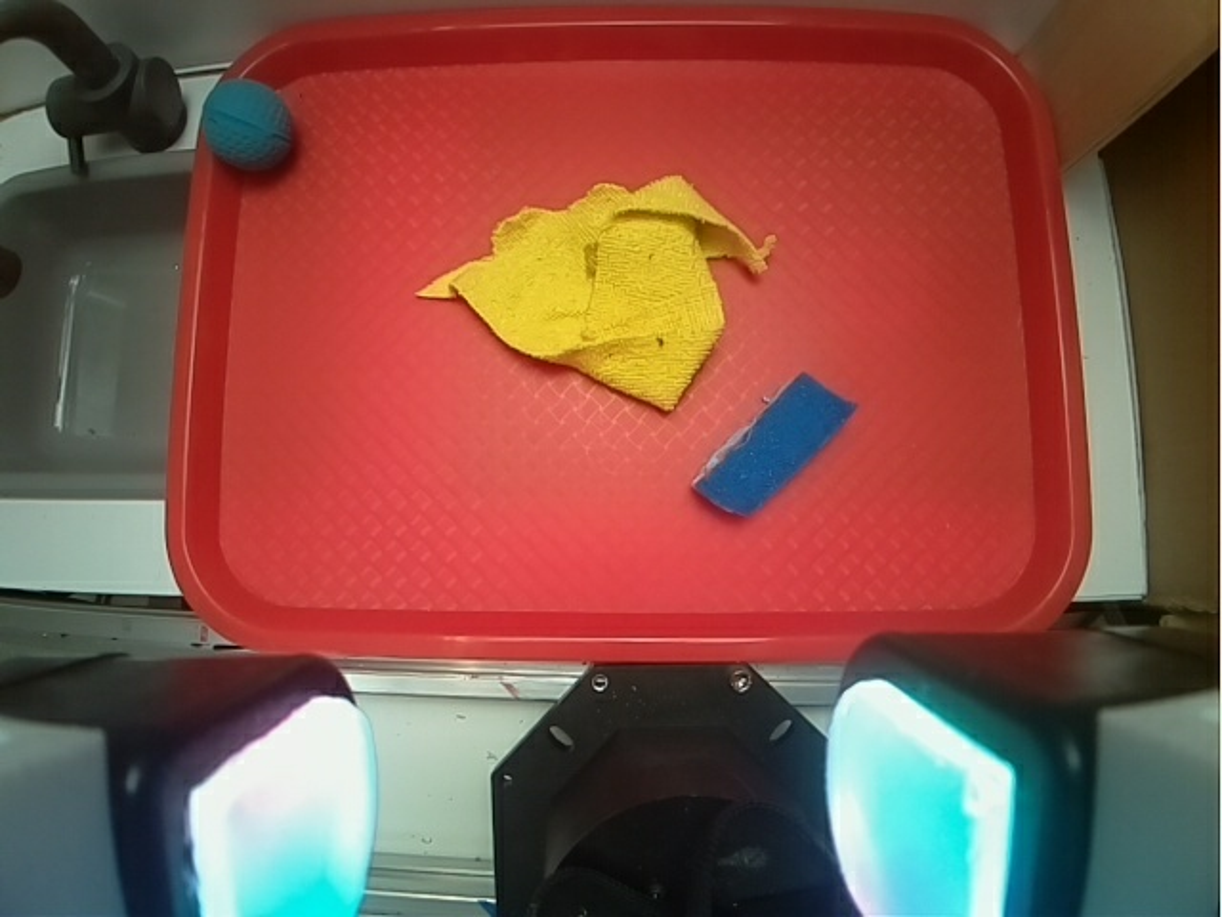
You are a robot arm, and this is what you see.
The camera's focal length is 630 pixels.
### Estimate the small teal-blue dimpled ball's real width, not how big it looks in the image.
45 mm.

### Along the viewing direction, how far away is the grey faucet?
281 mm.

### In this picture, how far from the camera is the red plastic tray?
295 mm.

